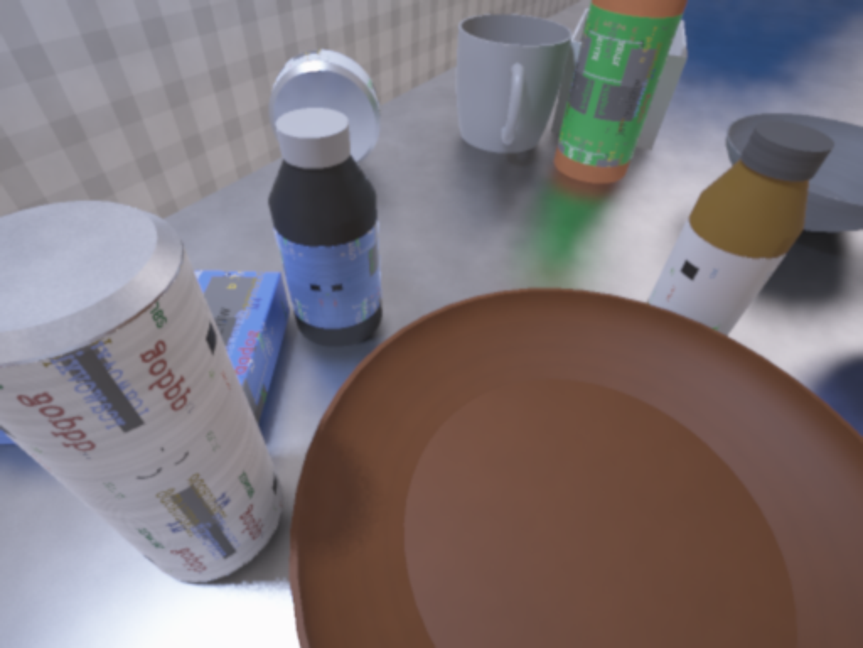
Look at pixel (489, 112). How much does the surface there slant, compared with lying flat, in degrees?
~84 degrees
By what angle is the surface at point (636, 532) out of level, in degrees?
~0 degrees
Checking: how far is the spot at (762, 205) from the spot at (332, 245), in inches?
~7 in
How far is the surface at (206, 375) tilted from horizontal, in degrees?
~90 degrees
